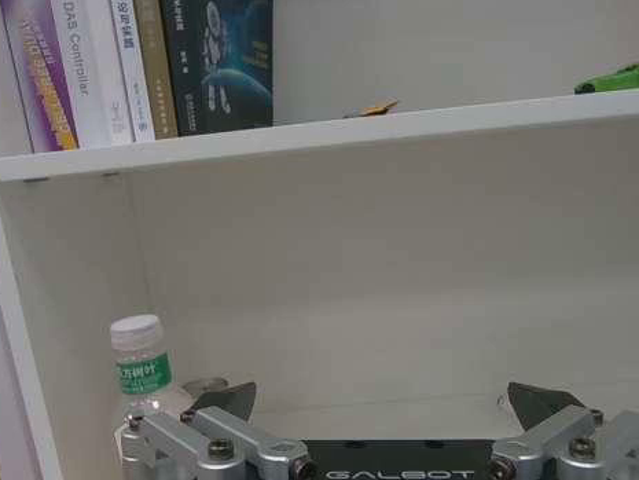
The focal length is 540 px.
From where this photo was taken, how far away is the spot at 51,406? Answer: Depth: 480 millimetres.
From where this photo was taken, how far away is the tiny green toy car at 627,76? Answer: Depth: 435 millimetres.
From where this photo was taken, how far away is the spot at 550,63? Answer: Depth: 614 millimetres.
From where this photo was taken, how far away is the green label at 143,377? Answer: Depth: 446 millimetres.
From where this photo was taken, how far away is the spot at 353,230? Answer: Depth: 665 millimetres.
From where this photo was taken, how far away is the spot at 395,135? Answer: Depth: 410 millimetres.
